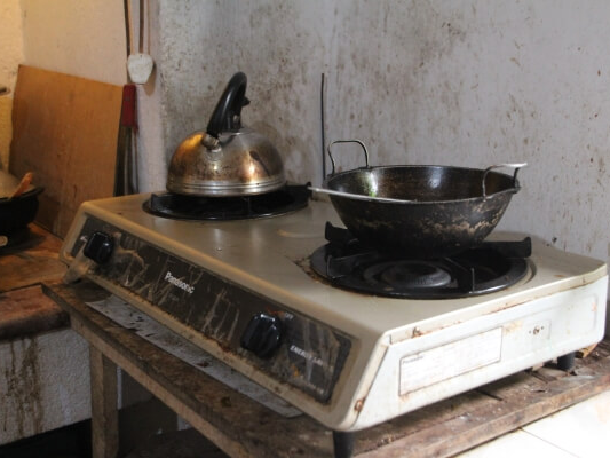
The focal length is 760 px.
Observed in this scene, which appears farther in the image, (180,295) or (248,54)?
(248,54)

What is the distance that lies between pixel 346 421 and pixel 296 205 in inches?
27.2

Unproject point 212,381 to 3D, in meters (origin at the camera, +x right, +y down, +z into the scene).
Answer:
(-0.13, 0.21, 1.04)

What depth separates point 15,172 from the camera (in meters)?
2.37

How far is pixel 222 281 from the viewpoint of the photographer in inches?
42.1

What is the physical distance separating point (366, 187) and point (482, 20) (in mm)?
443

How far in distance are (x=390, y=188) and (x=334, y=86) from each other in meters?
0.63

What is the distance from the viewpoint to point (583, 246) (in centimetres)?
126

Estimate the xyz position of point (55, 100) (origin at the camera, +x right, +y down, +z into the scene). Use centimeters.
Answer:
(-70, -36, 216)

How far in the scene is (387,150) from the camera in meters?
1.62

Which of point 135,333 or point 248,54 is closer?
point 135,333

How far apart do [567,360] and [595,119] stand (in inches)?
15.6

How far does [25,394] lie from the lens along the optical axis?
5.42ft

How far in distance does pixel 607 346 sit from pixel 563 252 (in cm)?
19

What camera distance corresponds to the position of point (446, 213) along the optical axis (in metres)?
0.94

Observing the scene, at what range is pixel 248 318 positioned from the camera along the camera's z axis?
100 centimetres

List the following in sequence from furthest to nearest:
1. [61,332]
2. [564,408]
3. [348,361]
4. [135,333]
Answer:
[61,332] → [135,333] → [564,408] → [348,361]

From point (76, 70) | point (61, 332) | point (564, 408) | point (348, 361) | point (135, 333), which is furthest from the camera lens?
point (76, 70)

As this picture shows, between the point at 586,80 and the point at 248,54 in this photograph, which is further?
the point at 248,54

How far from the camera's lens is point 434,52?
1.48 m

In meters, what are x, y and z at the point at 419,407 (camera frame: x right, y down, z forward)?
(0.13, 0.21, 0.88)

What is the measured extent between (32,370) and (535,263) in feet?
3.62

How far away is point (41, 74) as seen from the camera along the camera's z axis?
224 cm
